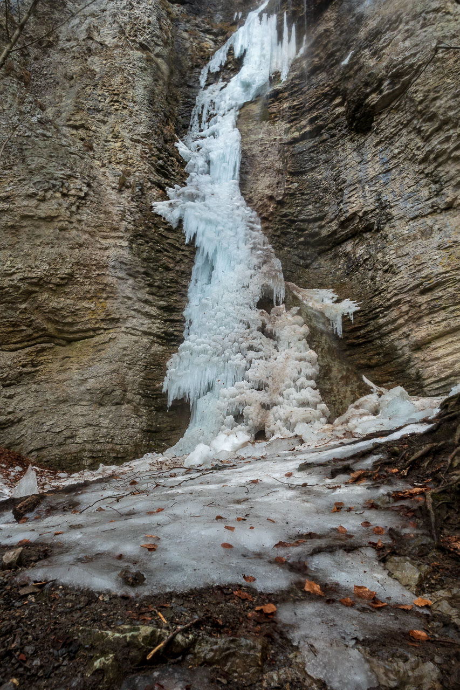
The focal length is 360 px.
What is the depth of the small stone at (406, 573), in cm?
201.0
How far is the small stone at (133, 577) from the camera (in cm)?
186.3
